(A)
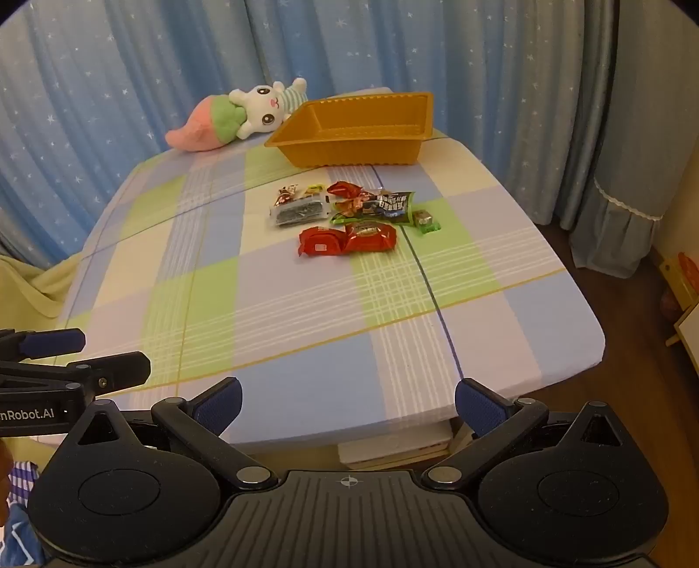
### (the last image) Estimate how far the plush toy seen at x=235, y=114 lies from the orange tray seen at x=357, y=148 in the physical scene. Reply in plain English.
Straight-line distance, the orange tray seen at x=357, y=148 to the plush toy seen at x=235, y=114: 37 centimetres.

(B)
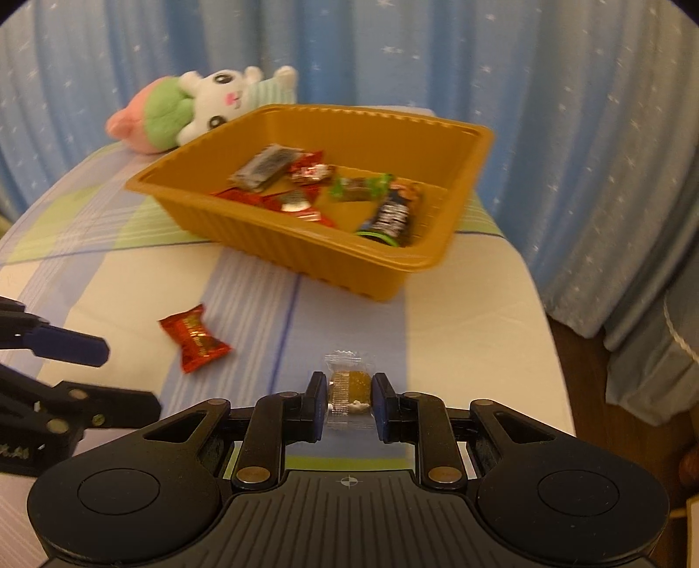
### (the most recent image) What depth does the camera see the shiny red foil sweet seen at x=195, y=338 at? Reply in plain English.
The shiny red foil sweet seen at x=195, y=338 sits 18 centimetres from the camera.

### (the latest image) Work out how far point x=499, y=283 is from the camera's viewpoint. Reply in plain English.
From the look of it, point x=499, y=283 is 22 centimetres from the camera.

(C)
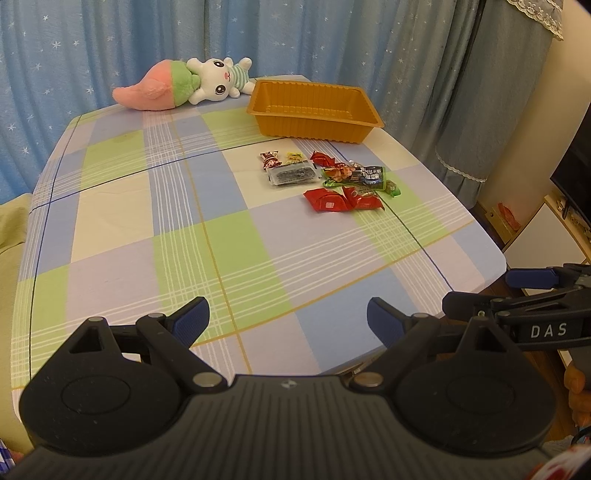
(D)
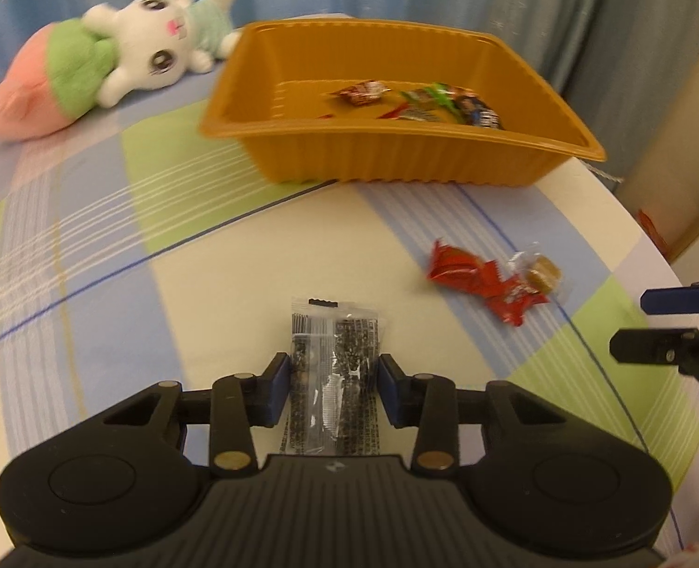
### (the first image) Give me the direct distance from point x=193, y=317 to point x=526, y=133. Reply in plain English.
Straight-line distance, point x=193, y=317 to point x=526, y=133: 137 centimetres.

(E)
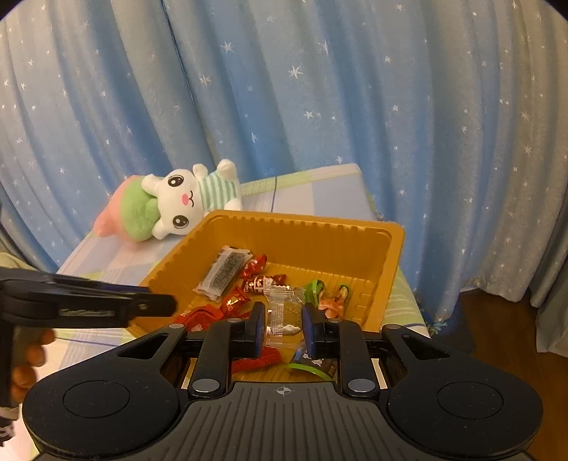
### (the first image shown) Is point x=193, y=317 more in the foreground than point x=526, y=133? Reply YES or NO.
YES.

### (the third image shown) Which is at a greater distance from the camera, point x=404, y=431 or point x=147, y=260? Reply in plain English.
For point x=404, y=431 versus point x=147, y=260, the deeper object is point x=147, y=260.

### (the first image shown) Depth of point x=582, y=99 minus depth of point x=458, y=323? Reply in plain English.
From the camera, point x=582, y=99 is more distant than point x=458, y=323 by 53 centimetres.

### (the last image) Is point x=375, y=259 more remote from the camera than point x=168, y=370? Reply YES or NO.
YES.

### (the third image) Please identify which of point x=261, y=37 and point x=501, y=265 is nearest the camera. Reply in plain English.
In the depth comparison of point x=261, y=37 and point x=501, y=265, the closer one is point x=501, y=265.

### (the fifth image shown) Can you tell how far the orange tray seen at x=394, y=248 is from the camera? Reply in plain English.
The distance between the lens and the orange tray seen at x=394, y=248 is 23 centimetres.

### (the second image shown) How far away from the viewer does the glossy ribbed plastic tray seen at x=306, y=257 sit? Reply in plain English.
From the lens, the glossy ribbed plastic tray seen at x=306, y=257 is about 20 centimetres away.

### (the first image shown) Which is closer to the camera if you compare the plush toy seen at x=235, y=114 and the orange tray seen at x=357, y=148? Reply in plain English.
Of the plush toy seen at x=235, y=114 and the orange tray seen at x=357, y=148, the one in front from the camera's view is the orange tray.

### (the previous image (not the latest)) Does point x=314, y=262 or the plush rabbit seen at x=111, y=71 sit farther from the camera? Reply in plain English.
Of point x=314, y=262 and the plush rabbit seen at x=111, y=71, the more remote from the camera is the plush rabbit seen at x=111, y=71.

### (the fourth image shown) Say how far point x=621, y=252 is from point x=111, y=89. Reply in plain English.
The 3D distance between point x=621, y=252 and point x=111, y=89 comes to 53 centimetres.

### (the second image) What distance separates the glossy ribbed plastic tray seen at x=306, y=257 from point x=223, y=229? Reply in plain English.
The real-world distance between the glossy ribbed plastic tray seen at x=306, y=257 and point x=223, y=229 is approximately 7 centimetres.

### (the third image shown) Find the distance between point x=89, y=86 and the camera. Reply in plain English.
The z-distance from the camera to point x=89, y=86 is 61 centimetres.

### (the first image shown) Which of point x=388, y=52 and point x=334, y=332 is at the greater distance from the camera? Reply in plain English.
Seen from the camera, of point x=388, y=52 and point x=334, y=332 the further one is point x=388, y=52.

